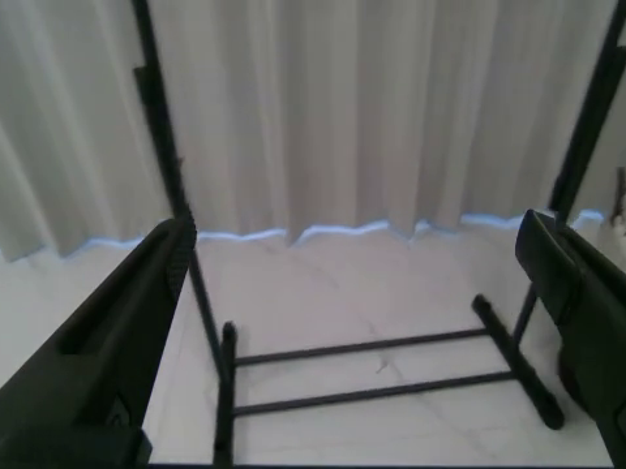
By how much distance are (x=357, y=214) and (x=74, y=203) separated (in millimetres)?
973

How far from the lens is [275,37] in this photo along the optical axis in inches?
45.54

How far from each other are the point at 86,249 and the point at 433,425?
1.270 meters

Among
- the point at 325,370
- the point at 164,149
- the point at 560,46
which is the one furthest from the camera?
the point at 560,46

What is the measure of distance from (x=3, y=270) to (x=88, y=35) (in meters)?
0.836

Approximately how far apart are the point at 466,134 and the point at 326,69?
18.98 inches

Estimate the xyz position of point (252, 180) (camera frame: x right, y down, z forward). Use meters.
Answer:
(-0.202, -0.182, 1.425)

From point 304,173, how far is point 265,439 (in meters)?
0.826

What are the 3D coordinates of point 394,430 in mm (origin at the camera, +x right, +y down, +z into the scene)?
(179, 430, 915)

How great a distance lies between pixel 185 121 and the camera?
1310 millimetres

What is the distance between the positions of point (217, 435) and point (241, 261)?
2.117ft

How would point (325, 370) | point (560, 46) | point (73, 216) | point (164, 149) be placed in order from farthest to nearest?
point (73, 216), point (560, 46), point (325, 370), point (164, 149)

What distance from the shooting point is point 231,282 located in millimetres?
1347

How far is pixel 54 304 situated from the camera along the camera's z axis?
1.292 metres

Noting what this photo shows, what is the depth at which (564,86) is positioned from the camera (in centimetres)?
129.8

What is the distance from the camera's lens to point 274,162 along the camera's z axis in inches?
53.59

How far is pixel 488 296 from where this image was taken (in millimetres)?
1250

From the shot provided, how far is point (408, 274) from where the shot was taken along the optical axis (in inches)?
53.06

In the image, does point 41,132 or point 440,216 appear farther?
point 440,216

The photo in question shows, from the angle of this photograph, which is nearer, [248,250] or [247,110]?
[247,110]

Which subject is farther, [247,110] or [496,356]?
[247,110]

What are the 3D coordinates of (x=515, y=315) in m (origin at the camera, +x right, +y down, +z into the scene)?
(0.576, 0.231, 1.178)

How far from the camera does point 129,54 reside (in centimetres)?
114.7
